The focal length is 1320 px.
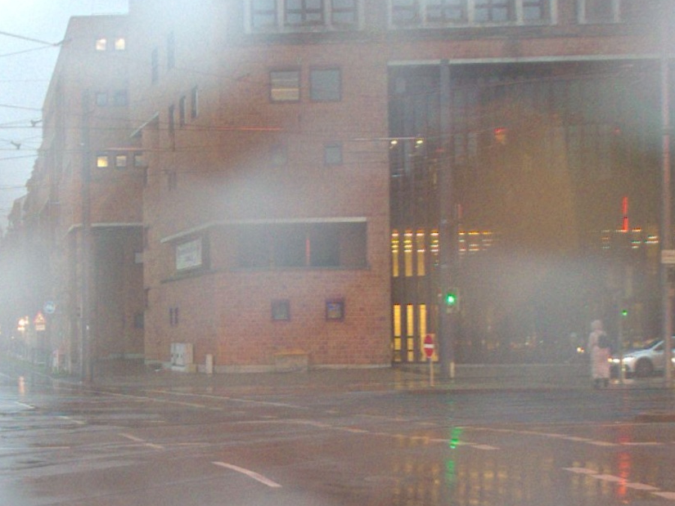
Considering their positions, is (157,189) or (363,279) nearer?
(363,279)

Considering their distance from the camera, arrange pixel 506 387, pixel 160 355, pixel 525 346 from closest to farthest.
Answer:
pixel 506 387, pixel 525 346, pixel 160 355

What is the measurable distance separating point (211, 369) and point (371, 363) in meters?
7.15

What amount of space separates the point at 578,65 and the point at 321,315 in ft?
51.7

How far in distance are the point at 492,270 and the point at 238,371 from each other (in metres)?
11.8

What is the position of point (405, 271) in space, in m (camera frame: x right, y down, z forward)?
(2.98, 0.80, 59.55)

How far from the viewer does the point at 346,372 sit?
194ft

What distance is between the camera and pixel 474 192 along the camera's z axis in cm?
5855

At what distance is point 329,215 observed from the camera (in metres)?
59.3

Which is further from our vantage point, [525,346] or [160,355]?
[160,355]

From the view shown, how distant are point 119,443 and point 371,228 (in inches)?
1570

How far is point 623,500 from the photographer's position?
40.8ft

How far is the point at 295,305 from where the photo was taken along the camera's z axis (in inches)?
2324

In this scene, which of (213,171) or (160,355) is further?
(160,355)

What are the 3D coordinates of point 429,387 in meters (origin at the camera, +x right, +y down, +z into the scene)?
(2.40, 3.33, 34.79)

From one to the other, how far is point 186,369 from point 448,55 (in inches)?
730

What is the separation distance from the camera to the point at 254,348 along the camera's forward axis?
58859 mm

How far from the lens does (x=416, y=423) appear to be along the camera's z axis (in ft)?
75.5

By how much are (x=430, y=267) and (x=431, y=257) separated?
15.2 inches

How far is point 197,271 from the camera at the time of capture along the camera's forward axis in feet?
239

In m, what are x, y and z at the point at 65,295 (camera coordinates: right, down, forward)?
(-14.65, 2.15, 70.36)

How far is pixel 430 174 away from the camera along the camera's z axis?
5916 centimetres

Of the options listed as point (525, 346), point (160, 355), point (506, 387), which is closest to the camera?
point (506, 387)
